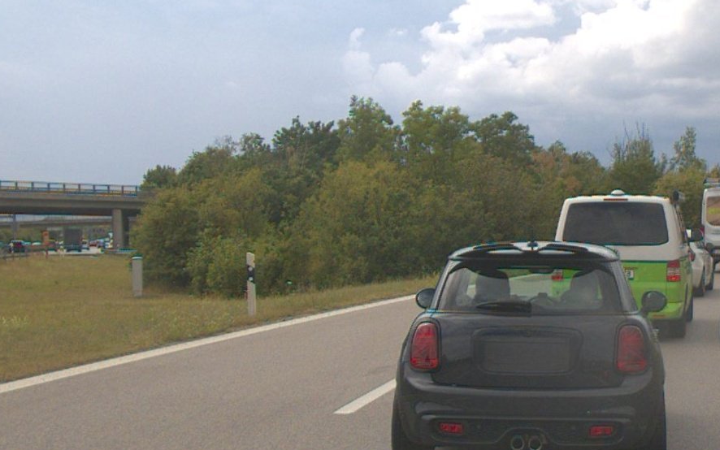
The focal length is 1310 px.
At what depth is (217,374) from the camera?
1399cm

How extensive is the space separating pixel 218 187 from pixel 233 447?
4893cm

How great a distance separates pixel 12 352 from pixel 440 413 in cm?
983

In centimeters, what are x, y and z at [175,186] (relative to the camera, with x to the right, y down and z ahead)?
(-773, -155, 5648)

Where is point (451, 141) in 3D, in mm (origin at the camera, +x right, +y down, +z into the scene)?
(4455, -3861, 63961)

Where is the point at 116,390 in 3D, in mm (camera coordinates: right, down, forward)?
(-2280, 1488, 12684)

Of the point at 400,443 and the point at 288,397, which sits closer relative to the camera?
the point at 400,443

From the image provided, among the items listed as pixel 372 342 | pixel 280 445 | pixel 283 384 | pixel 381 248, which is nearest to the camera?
pixel 280 445

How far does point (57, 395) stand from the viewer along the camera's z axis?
40.1 feet

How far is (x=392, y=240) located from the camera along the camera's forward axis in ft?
151

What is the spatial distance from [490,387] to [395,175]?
45880 mm

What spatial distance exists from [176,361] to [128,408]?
3.97 metres

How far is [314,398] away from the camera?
12.0 meters

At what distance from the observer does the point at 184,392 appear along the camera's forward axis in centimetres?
1242

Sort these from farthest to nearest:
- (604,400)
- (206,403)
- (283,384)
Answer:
(283,384) → (206,403) → (604,400)

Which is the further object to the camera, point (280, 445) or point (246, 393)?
point (246, 393)

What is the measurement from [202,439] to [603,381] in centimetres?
333

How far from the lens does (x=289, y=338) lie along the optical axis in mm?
18467

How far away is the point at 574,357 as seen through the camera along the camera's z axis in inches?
304

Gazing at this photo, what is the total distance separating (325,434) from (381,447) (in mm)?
775

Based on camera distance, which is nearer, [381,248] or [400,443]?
[400,443]

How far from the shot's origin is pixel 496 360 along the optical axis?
26.0 feet

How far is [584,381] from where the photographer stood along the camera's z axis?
7.67 m
